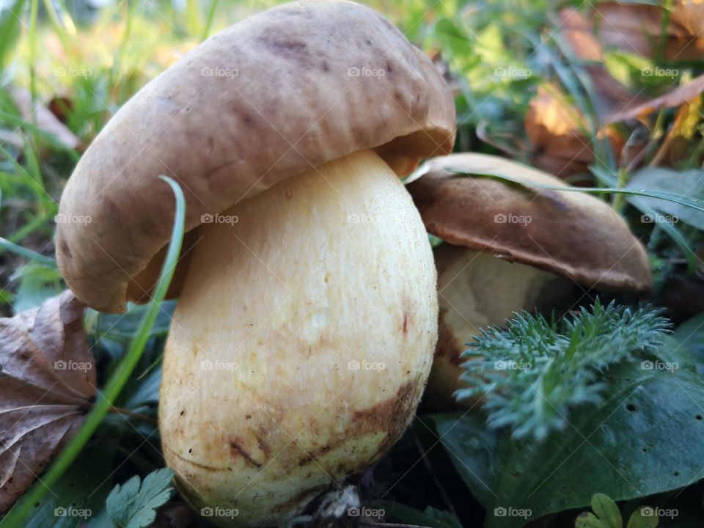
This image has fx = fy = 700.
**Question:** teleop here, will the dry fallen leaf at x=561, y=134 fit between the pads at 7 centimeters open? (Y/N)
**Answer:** Y

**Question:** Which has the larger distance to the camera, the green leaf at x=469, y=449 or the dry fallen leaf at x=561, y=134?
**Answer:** dry fallen leaf

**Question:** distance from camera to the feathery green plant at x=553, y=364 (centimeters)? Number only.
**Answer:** 14.5

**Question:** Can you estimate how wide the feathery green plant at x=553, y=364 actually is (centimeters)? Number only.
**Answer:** 2.5

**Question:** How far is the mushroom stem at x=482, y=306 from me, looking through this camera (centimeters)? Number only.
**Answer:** 20.1

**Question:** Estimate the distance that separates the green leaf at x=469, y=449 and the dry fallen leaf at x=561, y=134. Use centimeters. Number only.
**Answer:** 14.1

